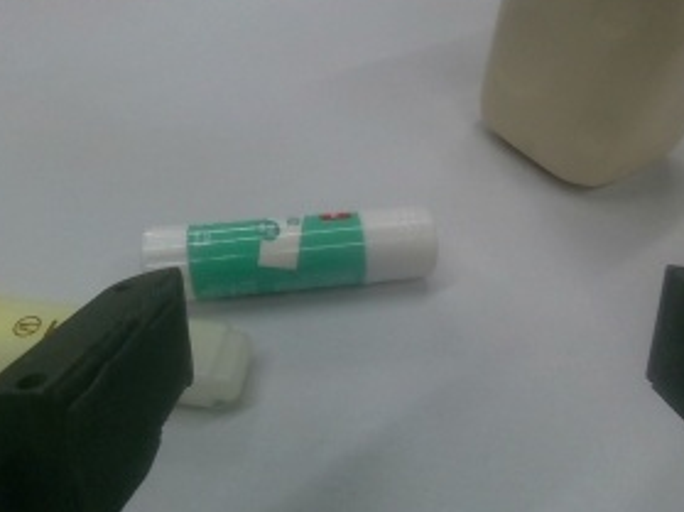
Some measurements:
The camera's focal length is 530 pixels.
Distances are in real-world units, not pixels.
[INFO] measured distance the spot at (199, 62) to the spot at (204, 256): 17.7 centimeters
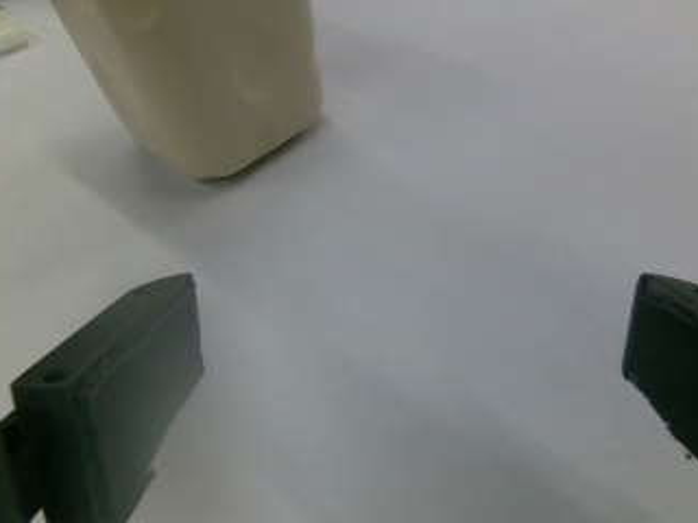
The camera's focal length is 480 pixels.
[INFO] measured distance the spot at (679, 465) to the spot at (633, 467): 1.2 centimeters
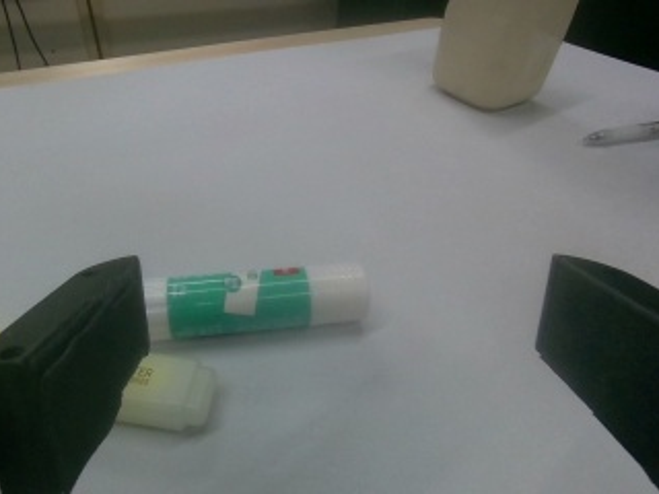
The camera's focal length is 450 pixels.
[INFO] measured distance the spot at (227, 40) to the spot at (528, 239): 161.3 centimeters
